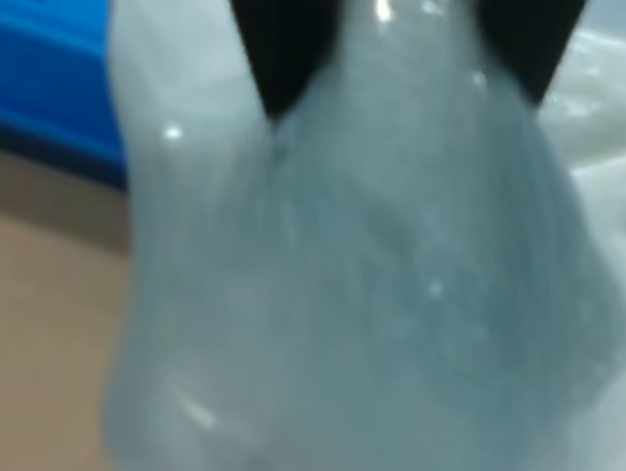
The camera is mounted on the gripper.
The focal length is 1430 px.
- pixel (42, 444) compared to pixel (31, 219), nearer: pixel (42, 444)
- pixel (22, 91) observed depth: 0.366 meters
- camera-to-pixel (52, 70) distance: 0.352 meters
